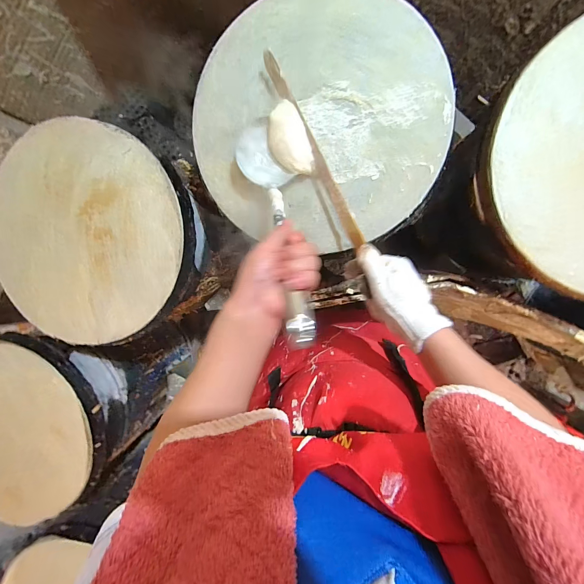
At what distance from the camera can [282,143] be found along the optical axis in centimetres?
42.1

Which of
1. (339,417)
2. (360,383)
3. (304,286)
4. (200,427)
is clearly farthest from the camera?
(360,383)

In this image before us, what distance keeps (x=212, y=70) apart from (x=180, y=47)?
85.5 centimetres

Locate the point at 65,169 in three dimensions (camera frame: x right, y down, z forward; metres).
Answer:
(-0.389, -0.210, 0.507)

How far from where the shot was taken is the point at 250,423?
0.765 ft

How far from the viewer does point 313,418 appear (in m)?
0.370

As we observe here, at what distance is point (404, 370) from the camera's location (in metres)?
0.493

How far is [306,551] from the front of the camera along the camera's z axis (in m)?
0.186

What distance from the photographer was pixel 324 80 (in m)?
0.426

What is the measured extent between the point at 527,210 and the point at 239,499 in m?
0.488

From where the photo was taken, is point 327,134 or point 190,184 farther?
point 190,184

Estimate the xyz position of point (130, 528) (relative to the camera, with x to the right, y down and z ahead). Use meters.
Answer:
(-0.103, 0.151, 0.188)

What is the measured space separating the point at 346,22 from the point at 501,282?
897mm

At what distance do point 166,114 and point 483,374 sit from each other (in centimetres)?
111.1

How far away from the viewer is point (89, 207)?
1.656ft

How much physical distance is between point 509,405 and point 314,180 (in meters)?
0.358

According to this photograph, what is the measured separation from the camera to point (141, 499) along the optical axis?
0.203 m

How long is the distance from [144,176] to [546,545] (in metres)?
0.584

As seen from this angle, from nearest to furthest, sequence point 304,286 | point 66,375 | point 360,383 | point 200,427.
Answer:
1. point 200,427
2. point 304,286
3. point 360,383
4. point 66,375

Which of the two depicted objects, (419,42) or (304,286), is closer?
(304,286)

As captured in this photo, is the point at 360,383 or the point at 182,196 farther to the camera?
the point at 182,196

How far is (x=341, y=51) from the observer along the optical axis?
42.5 centimetres

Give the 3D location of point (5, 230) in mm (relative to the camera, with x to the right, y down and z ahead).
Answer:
(-522, -112, 539)
